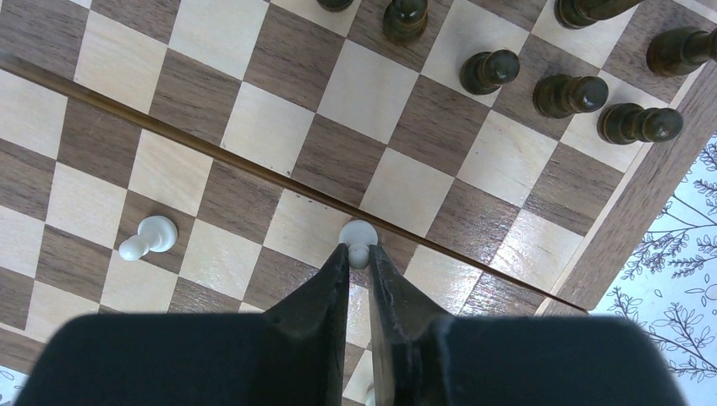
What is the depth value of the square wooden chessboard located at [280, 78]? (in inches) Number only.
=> 6
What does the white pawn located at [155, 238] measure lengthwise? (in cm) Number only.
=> 2
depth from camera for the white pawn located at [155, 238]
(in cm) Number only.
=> 15
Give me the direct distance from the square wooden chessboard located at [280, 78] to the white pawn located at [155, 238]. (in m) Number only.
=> 0.08
